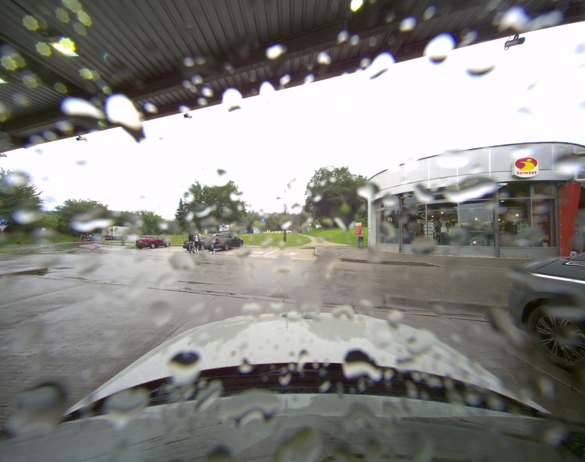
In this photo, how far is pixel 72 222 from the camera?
5401 cm

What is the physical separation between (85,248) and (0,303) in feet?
209

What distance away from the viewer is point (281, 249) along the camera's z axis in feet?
64.9

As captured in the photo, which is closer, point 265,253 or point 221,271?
point 221,271

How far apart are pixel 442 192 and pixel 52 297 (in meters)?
17.1

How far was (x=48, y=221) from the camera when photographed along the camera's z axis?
48.2m

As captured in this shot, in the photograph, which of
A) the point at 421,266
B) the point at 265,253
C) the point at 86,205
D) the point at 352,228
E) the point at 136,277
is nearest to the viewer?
the point at 136,277

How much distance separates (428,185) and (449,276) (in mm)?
6730

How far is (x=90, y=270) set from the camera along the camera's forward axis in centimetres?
948

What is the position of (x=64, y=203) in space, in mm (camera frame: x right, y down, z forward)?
(-59204, -6610, 55797)

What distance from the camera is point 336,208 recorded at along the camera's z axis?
5097cm

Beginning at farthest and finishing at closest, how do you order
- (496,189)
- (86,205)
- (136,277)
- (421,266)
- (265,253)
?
(86,205)
(265,253)
(496,189)
(421,266)
(136,277)

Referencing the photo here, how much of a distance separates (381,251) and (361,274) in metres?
7.47

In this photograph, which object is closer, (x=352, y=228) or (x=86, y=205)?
(x=352, y=228)

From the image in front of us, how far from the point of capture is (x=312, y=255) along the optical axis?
13.9 metres

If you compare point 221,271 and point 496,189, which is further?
point 496,189

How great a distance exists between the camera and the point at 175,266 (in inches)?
407

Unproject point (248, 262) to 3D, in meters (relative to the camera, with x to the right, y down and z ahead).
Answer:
(-2.59, 1.72, 11.74)

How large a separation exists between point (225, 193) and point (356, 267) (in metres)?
46.5

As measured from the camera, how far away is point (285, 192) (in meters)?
23.5

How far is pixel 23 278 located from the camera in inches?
304

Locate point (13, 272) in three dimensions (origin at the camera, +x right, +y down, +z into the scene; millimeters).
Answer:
(-10635, 1599, 8228)

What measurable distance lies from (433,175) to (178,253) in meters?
19.8
